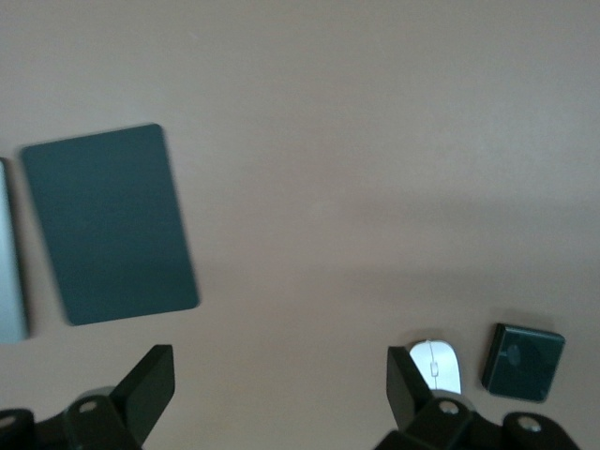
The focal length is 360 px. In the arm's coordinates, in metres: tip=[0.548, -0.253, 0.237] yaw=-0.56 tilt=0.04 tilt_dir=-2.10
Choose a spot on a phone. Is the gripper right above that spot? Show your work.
Phone: pixel (13, 321)
Going straight down, the gripper lands at: (293, 256)
Gap right in the image ≈ -0.318 m
Gap up in the image ≈ -0.068 m
Image right, in the arm's axes = (cos(yaw), sin(yaw)) = (cos(-0.56), sin(-0.56)) = (0.847, -0.531)
Image up, in the arm's axes = (-sin(yaw), cos(yaw)) = (0.531, 0.847)
Move = gap right * image right + gap up * image up = -0.318 * (0.847, -0.531) + (-0.068) * (0.531, 0.847) = (-0.305, 0.111) m
New position = tip + move = (0.548, -0.253) + (-0.305, 0.111) = (0.243, -0.142) m
Distance to move = sqrt((-0.305)^2 + 0.111^2) = 0.325 m
Lined up (within 0.02 m)? 0.325 >= 0.02, so no
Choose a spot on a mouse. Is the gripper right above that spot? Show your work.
Mouse: pixel (434, 356)
Going straight down, the gripper lands at: (293, 256)
Gap right in the image ≈ 0.157 m
Gap up in the image ≈ -0.115 m
Image right, in the arm's axes = (cos(yaw), sin(yaw)) = (cos(-0.56), sin(-0.56)) = (0.847, -0.531)
Image up, in the arm's axes = (-sin(yaw), cos(yaw)) = (0.531, 0.847)
Move = gap right * image right + gap up * image up = 0.157 * (0.847, -0.531) + (-0.115) * (0.531, 0.847) = (0.072, -0.181) m
New position = tip + move = (0.548, -0.253) + (0.072, -0.181) = (0.620, -0.434) m
Distance to move = sqrt(0.072^2 + (-0.181)^2) = 0.195 m
Lined up (within 0.02 m)? 0.195 >= 0.02, so no
